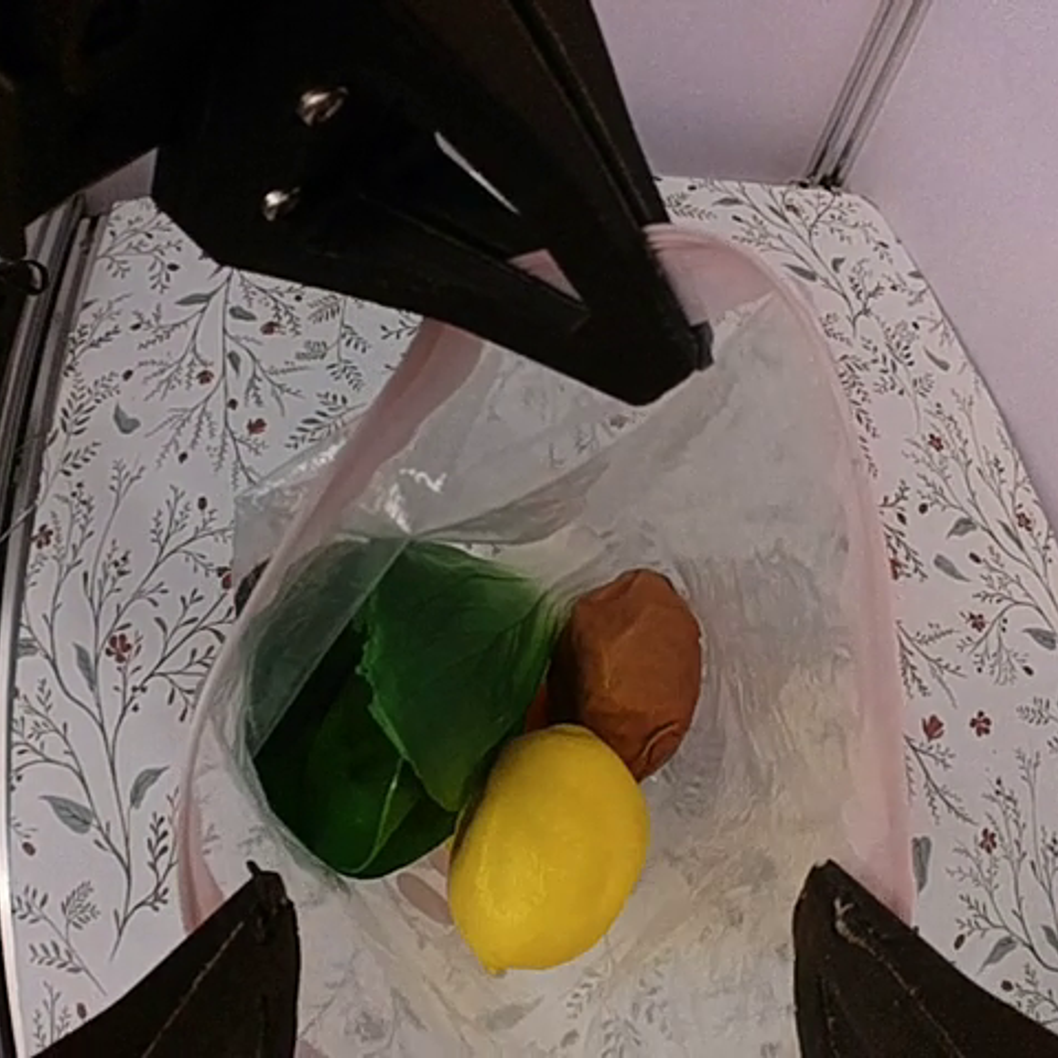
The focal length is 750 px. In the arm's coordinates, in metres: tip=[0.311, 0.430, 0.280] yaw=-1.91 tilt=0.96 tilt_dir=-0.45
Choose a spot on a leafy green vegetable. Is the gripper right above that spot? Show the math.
Leafy green vegetable: at (389, 697)
Where the gripper would land: (483, 907)
Error right in the image ≈ -0.026 m
Error up in the image ≈ 0.049 m
Image right, in the arm's axes = (cos(yaw), sin(yaw)) = (cos(-1.91), sin(-1.91)) = (-0.333, -0.943)
Image up, in the arm's axes = (-sin(yaw), cos(yaw)) = (0.943, -0.333)
Move = error right * image right + error up * image up = -0.026 * (-0.333, -0.943) + 0.049 * (0.943, -0.333) = (0.055, 0.008) m
Target = tip + move = (0.311, 0.430) + (0.055, 0.008) = (0.366, 0.438) m
Distance to move = sqrt(0.055^2 + 0.008^2) = 0.056 m
Lined up (within 0.02 m)? 0.056 >= 0.02, so no
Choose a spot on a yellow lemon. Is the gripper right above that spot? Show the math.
Yellow lemon: at (549, 847)
Where the gripper would land: (483, 907)
Error right in the image ≈ 0.020 m
Error up in the image ≈ 0.019 m
Image right, in the arm's axes = (cos(yaw), sin(yaw)) = (cos(-1.91), sin(-1.91)) = (-0.333, -0.943)
Image up, in the arm's axes = (-sin(yaw), cos(yaw)) = (0.943, -0.333)
Move = error right * image right + error up * image up = 0.020 * (-0.333, -0.943) + 0.019 * (0.943, -0.333) = (0.011, -0.025) m
Target = tip + move = (0.311, 0.430) + (0.011, -0.025) = (0.322, 0.405) m
Distance to move = sqrt(0.011^2 + (-0.025)^2) = 0.027 m
Lined up (within 0.02 m)? 0.027 >= 0.02, so no
